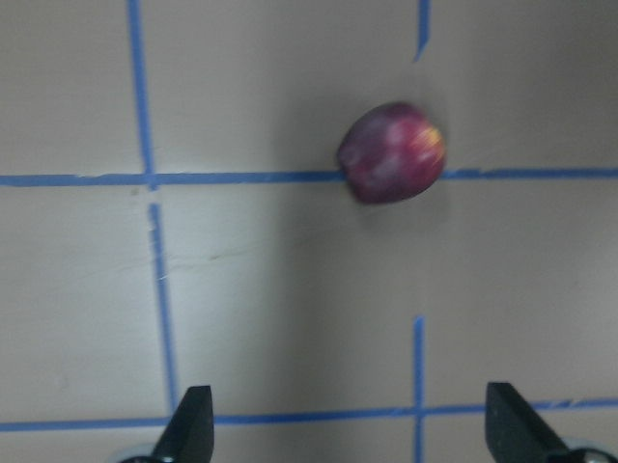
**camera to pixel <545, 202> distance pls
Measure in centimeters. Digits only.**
44.1

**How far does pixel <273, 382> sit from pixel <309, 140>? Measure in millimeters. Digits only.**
253

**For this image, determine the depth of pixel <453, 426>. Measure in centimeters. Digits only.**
48.9

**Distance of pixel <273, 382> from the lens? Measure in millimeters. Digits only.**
471

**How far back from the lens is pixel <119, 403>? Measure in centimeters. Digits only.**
47.1

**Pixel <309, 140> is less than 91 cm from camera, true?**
Yes.

